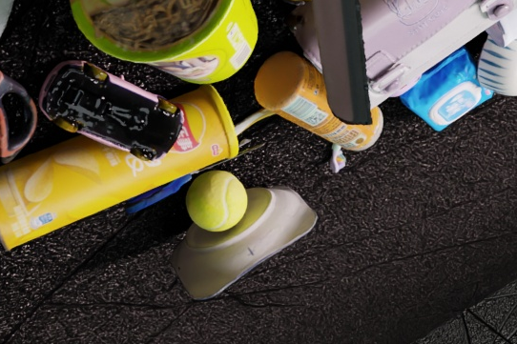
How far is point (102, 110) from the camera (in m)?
0.678
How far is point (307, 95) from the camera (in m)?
0.823
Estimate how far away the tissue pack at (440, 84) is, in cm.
103.3
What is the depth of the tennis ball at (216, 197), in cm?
94.1
